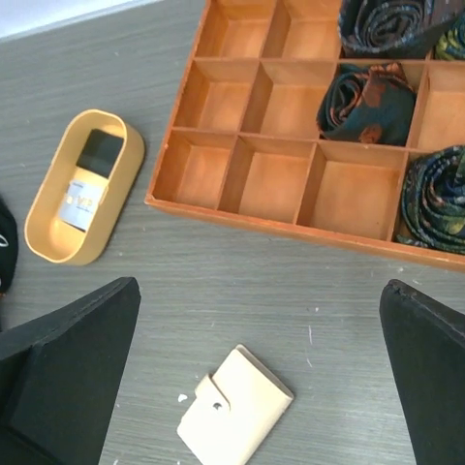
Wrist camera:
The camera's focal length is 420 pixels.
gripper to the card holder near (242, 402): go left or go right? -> left
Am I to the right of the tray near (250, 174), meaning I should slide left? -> yes
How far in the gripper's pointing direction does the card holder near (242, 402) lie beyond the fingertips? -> 0.051 meters
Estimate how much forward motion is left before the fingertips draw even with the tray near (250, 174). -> 0.263 meters
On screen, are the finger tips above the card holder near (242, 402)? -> yes
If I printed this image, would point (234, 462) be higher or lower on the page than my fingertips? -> lower
